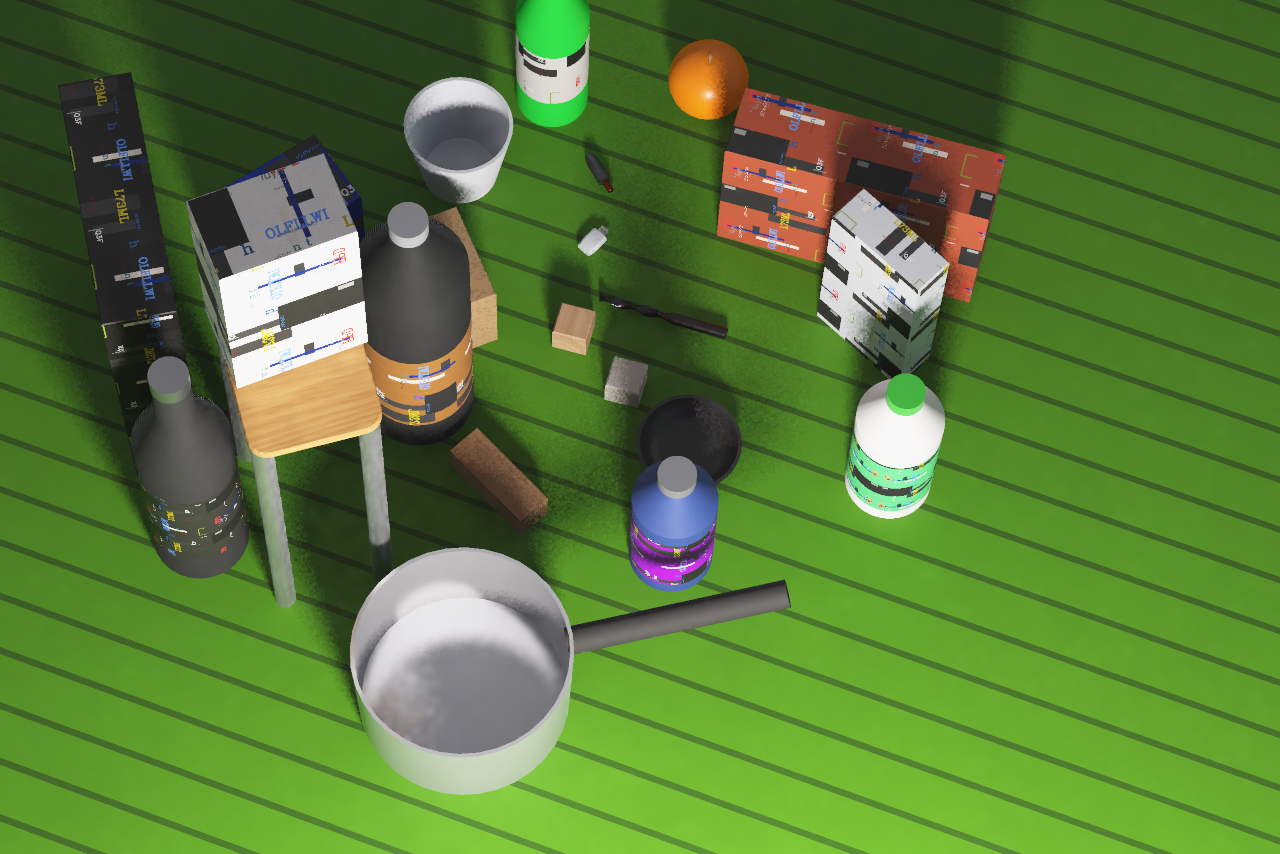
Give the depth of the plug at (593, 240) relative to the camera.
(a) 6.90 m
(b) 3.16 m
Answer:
(b)
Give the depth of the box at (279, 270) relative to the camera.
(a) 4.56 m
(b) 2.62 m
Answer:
(b)
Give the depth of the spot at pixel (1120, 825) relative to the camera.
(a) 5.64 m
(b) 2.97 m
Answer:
(b)
